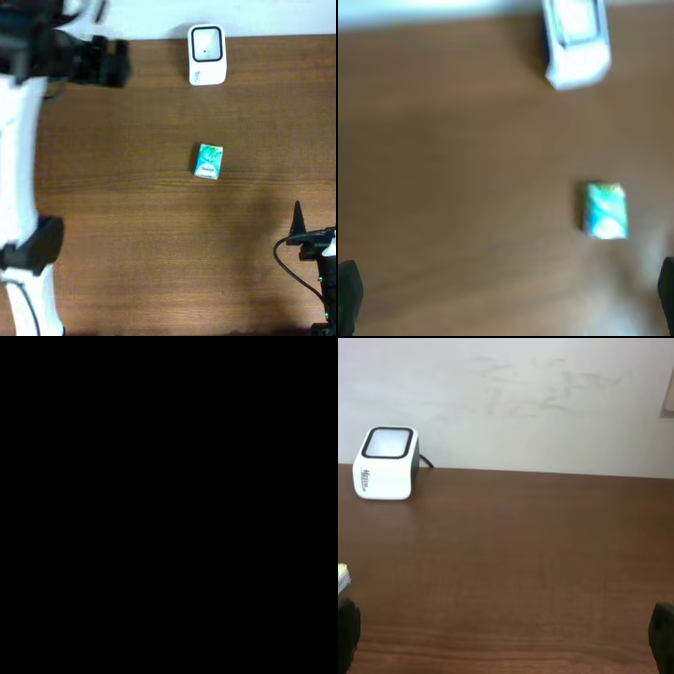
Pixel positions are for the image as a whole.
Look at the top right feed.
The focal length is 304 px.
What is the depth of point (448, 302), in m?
0.419
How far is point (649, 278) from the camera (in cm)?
47.9
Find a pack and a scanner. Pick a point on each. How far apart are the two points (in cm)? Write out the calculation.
Pack: at (605, 210), depth ~ 45.2 cm
Scanner: at (576, 42), depth ~ 44.1 cm
Offset across the image ~ 25.1 cm
Depth offset = 45.2 - 44.1 = 1.1 cm
Total distance = sqrt(offset across the image**2 + depth offset**2) = sqrt(25.1**2 + 1.1**2) = 25.1 cm
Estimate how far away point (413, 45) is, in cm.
46.5
